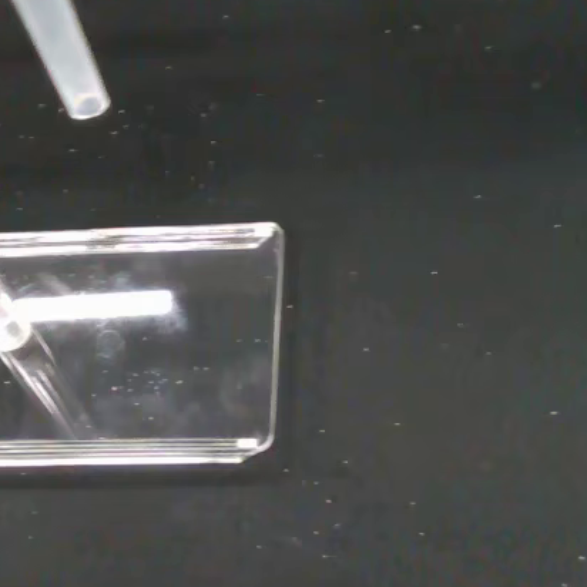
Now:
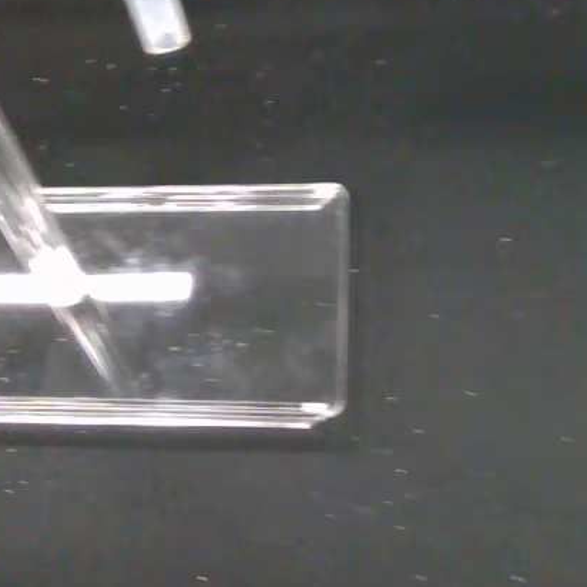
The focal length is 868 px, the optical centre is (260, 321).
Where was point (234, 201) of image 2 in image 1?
[176, 242]
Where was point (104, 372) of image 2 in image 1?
[48, 414]
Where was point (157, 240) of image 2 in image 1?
[100, 282]
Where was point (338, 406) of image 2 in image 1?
[268, 441]
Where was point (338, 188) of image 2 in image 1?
[274, 227]
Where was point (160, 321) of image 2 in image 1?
[101, 362]
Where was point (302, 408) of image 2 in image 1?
[235, 443]
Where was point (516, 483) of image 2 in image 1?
[441, 511]
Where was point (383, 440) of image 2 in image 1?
[315, 473]
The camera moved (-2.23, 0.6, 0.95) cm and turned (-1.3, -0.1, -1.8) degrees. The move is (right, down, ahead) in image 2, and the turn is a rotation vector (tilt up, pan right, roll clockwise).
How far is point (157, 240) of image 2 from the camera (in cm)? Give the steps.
Same point in image 1: (100, 282)
Lens distortion: small
Without the rotation = (100, 282) rotated by (1.3, 0.1, 1.8) degrees = (103, 257)
Shift in x = 103 - 157 = -54 px
Pixels from centre = 103 - 260 = -157 px
Depth = (focal length * move right - pixels from centre * move ahead) / shift = (868 * (-2.23) - (-157) * 0.95) / (-54) = (-1935.64 - (-149.15)) / (-54) = -1786.49 / (-54) = 33.1 cm
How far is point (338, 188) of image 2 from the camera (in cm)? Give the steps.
Same point in image 1: (274, 227)
Lens distortion: small
Without the rotation = (274, 227) rotated by (1.3, 0.1, 1.8) degrees = (279, 208)
Shift in x = 279 - 338 = -59 px
Pixels from centre = 279 - 260 = 19 px
Depth = (focal length * move right - pixels from centre * move ahead) / shift = (868 * (-2.23) - 19 * 0.95) / (-59) = (-1935.64 - 18.05) / (-59) = -1953.69 / (-59) = 33.1 cm
